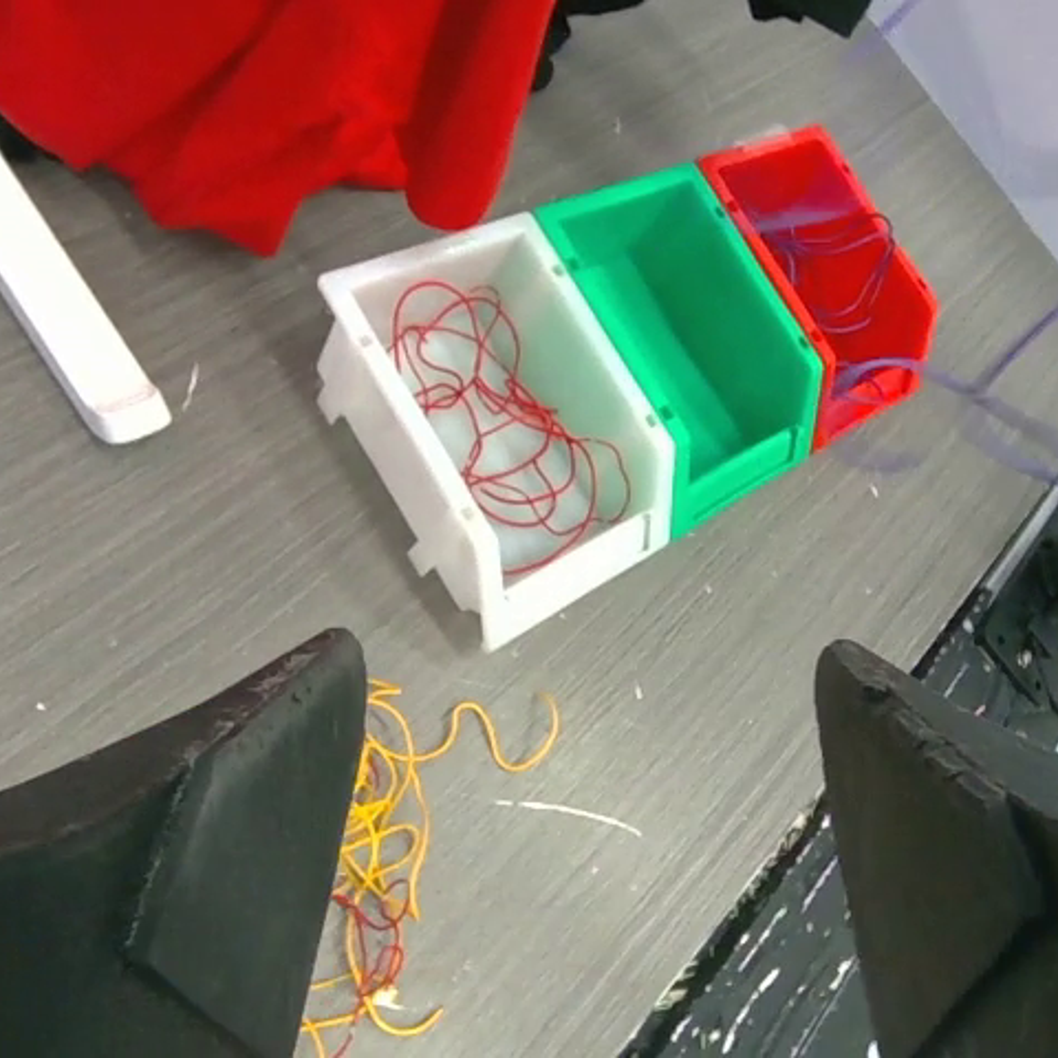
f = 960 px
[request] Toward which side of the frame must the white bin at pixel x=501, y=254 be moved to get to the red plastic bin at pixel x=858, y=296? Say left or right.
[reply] Right
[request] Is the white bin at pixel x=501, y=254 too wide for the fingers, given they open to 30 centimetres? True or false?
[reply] False
